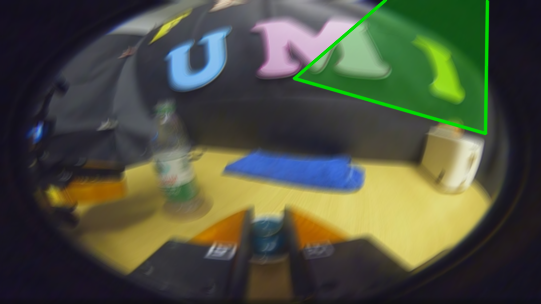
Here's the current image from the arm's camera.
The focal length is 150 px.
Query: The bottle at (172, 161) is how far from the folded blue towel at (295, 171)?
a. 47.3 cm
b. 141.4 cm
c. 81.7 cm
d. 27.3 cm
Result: d. 27.3 cm
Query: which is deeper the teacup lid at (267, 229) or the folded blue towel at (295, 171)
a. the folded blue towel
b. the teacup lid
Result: a. the folded blue towel
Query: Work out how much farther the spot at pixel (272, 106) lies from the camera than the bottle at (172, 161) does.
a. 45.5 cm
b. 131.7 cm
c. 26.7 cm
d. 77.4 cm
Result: c. 26.7 cm
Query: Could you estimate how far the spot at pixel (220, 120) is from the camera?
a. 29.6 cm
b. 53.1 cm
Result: b. 53.1 cm
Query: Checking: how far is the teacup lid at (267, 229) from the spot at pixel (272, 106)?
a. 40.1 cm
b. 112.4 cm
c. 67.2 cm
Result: a. 40.1 cm
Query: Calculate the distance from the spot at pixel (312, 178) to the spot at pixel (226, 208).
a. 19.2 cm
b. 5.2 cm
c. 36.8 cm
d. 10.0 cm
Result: a. 19.2 cm
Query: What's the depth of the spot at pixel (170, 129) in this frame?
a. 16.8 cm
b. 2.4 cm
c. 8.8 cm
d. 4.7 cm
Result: a. 16.8 cm
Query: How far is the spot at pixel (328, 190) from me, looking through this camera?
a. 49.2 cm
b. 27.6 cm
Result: b. 27.6 cm
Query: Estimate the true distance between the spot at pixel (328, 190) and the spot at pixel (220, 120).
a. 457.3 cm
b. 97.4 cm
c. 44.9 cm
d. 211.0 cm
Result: c. 44.9 cm
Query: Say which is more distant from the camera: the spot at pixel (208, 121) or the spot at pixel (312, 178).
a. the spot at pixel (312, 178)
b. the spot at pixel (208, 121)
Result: b. the spot at pixel (208, 121)
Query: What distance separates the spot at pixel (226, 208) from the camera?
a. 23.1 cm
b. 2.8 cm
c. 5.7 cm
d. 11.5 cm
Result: a. 23.1 cm
